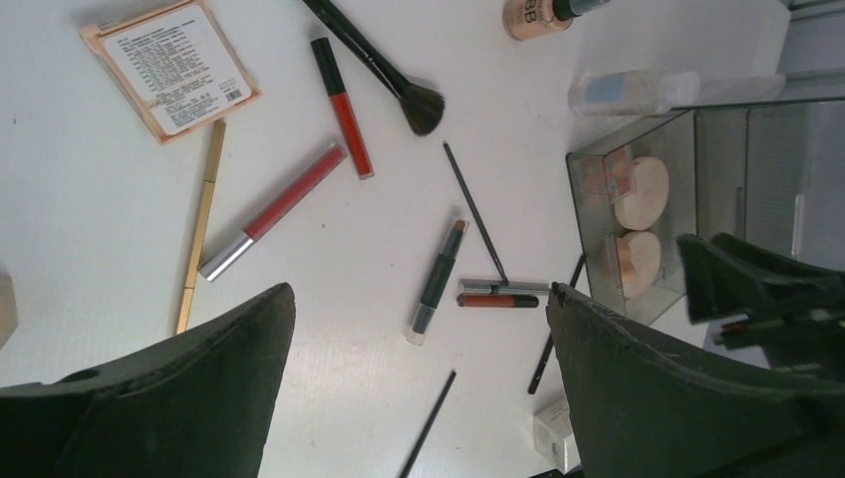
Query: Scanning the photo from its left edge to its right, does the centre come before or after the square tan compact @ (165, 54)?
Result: after
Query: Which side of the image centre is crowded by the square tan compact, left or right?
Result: left
